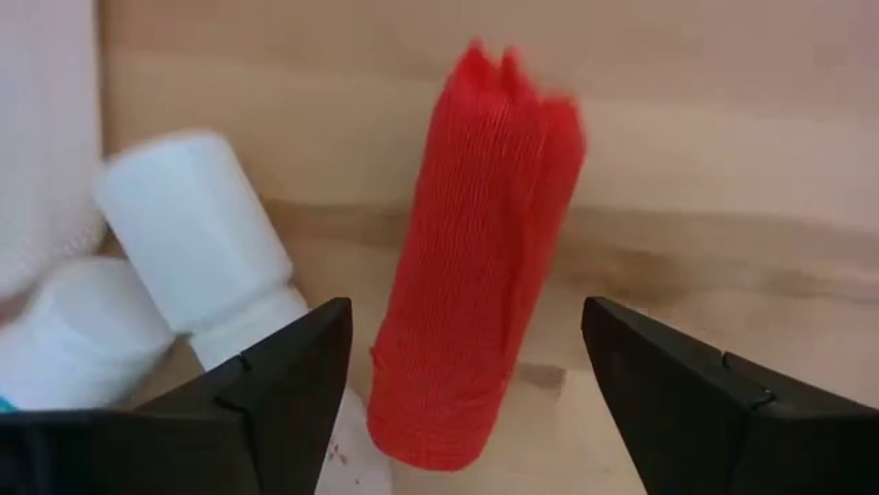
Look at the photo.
<question>The gripper needs to line up with the red tube at [473, 261]; what side-to-side move does that take? Answer in a sentence.</question>
<answer>Measured left/right from the fingertips, the red tube at [473, 261] sits 0.1 cm left.</answer>
<question>How deep is the red tube at [473, 261] relative to the fingertips, in the gripper's pointing direction? Answer in a sentence.</question>
<answer>The gripper's remaining advance to be level with the red tube at [473, 261] is 1.2 cm.</answer>
<question>Which one, up or down in the camera frame, makes the tool point straight at the red tube at [473, 261]? Answer in a sentence.</question>
<answer>For the jaws to point directly at the red tube at [473, 261], the camera frame direction is up.</answer>
